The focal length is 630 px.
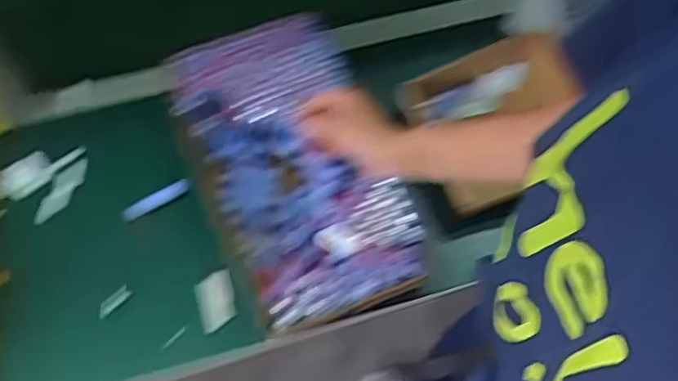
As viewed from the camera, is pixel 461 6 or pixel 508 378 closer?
pixel 508 378

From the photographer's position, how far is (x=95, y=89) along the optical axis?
92.3 centimetres

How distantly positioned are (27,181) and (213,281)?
30.5 centimetres

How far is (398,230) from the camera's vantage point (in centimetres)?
79.5

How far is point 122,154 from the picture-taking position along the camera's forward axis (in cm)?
85.3

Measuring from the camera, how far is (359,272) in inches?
30.18

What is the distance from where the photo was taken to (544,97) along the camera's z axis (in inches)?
36.12

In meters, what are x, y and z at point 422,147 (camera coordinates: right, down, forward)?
(0.084, -0.043, 0.629)

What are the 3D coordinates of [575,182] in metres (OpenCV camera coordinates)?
(0.153, -0.005, 0.405)

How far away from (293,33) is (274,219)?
28.1cm

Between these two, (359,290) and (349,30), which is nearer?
(359,290)

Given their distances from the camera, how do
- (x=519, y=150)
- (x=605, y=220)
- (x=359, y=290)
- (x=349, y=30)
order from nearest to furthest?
(x=605, y=220), (x=519, y=150), (x=359, y=290), (x=349, y=30)

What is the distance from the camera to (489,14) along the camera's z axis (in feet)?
3.645

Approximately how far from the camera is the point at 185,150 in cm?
85.6

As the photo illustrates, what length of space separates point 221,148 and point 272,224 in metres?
0.127

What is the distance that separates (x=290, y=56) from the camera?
907 millimetres

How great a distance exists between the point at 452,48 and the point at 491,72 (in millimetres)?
123

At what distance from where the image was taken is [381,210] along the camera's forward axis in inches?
31.87

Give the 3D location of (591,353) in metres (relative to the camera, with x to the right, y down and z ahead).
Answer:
(0.147, 0.095, 0.365)

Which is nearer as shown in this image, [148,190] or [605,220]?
[605,220]

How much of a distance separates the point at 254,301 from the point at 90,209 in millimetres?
274

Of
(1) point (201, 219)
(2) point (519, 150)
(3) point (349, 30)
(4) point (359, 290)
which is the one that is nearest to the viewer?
(2) point (519, 150)

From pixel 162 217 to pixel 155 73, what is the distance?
22.1cm
